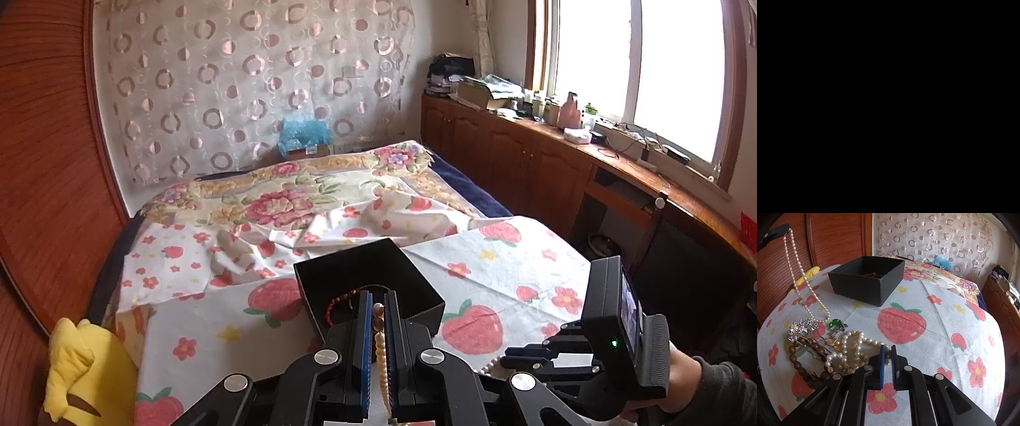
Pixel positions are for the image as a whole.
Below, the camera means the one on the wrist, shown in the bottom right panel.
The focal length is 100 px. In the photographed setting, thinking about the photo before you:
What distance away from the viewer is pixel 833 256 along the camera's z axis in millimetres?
721

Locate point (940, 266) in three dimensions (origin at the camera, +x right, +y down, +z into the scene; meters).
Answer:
(0.923, -1.001, 1.404)

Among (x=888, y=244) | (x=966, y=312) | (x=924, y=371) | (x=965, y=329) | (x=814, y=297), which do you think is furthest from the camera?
(x=888, y=244)

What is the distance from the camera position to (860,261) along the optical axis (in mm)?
236

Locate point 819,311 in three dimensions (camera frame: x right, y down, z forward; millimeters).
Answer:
(-141, -25, 173)

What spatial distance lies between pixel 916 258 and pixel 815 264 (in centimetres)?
174.3

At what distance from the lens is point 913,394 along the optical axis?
0.162ft

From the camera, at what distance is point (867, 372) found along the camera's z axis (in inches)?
2.80

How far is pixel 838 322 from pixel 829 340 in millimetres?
33

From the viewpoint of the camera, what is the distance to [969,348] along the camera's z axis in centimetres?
12.9

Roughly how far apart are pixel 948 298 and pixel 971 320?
0.259ft

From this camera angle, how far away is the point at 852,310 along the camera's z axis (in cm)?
17.5

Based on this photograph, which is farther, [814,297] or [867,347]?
[814,297]

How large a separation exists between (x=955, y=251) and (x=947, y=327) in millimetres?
1965

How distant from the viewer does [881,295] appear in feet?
0.525

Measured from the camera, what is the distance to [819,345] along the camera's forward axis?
121mm

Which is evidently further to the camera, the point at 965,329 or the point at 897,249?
the point at 897,249
